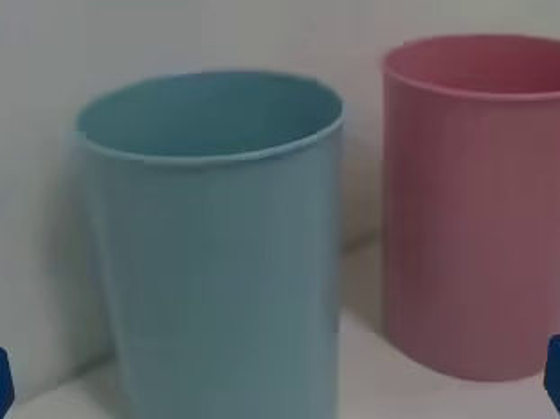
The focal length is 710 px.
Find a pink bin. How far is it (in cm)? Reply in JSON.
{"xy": [490, 178], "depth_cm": 45.4}
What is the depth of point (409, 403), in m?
0.502
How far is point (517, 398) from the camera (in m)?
0.503
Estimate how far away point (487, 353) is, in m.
0.510
